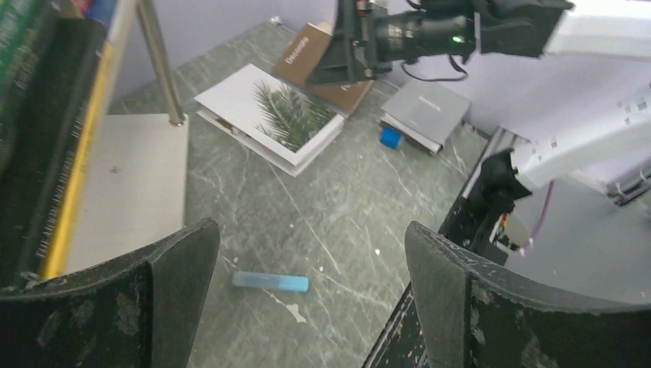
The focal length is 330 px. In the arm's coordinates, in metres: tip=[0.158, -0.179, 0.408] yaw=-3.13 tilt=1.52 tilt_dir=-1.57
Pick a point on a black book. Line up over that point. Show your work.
Black book: at (53, 110)
Going straight down, the gripper lands at: (281, 362)
Gap right in the picture: about -0.153 m
Gap up in the picture: about 0.075 m
Picture right, in the arm's axes = (cos(yaw), sin(yaw)) = (cos(-3.13), sin(-3.13)) = (-1.000, -0.012)
Picture up, in the arm's axes = (-sin(yaw), cos(yaw)) = (0.012, -1.000)
Move = gap right * picture right + gap up * picture up = -0.153 * (-1.000, -0.012) + 0.075 * (0.012, -1.000) = (0.154, -0.073) m
Goal = tip + move = (0.158, -0.179) + (0.154, -0.073) = (0.312, -0.252) m
Distance to move = sqrt(0.154^2 + (-0.073)^2) = 0.170 m
Lined up to begin with (within 0.02 m)? 0.170 >= 0.02, so no
